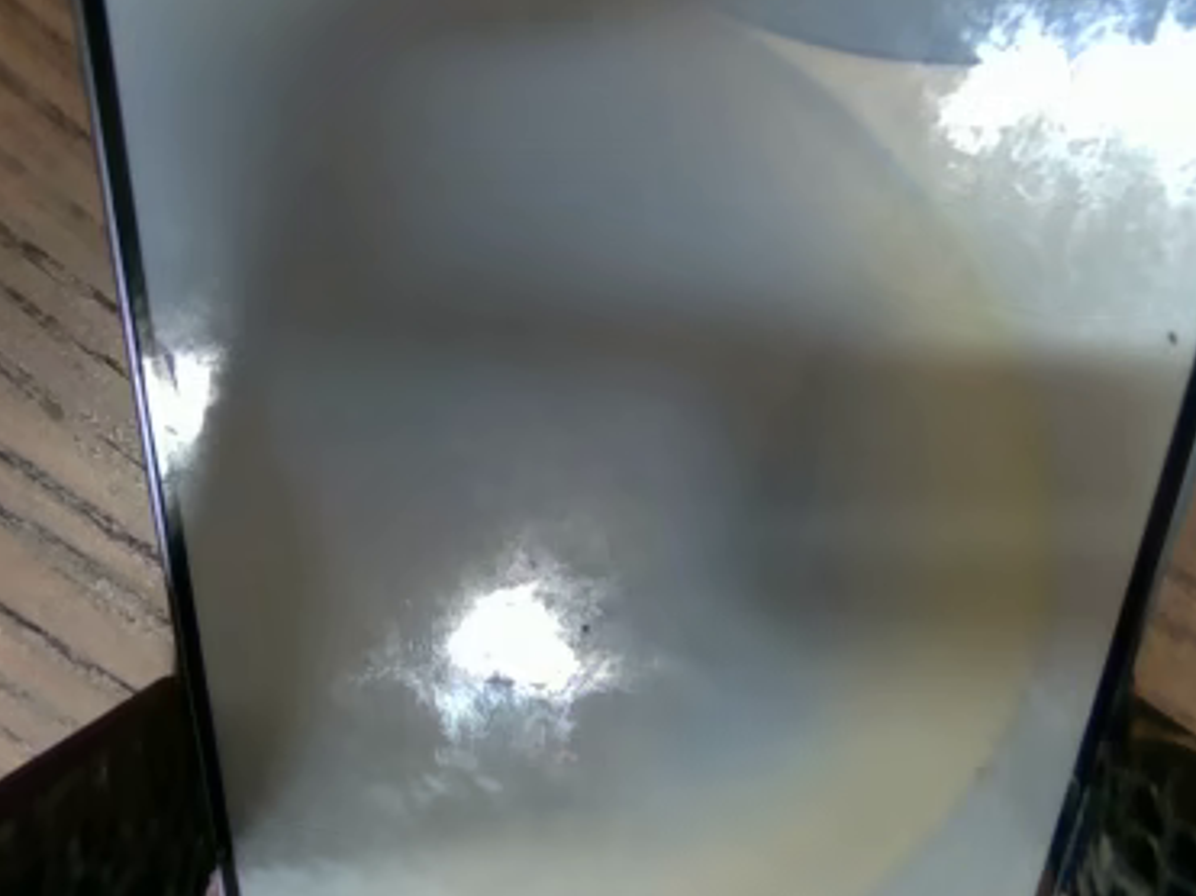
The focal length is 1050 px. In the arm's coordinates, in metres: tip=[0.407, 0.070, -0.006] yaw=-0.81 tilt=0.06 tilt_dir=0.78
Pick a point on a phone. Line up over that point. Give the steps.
Phone: pixel (697, 127)
Where the gripper would land: (651, 739)
Error right in the picture ≈ 0.003 m
Error up in the picture ≈ 0.055 m
Picture right, in the arm's axes = (cos(yaw), sin(yaw)) = (cos(-0.81), sin(-0.81)) = (0.689, -0.724)
Picture up, in the arm's axes = (-sin(yaw), cos(yaw)) = (0.724, 0.689)
Move = error right * picture right + error up * picture up = 0.003 * (0.689, -0.724) + 0.055 * (0.724, 0.689) = (0.042, 0.036) m
New position = tip + move = (0.407, 0.070) + (0.042, 0.036) = (0.449, 0.106) m
Length of the move = sqrt(0.042^2 + 0.036^2) = 0.055 m
Already lined up (within 0.02 m)? 0.055 >= 0.02, so no
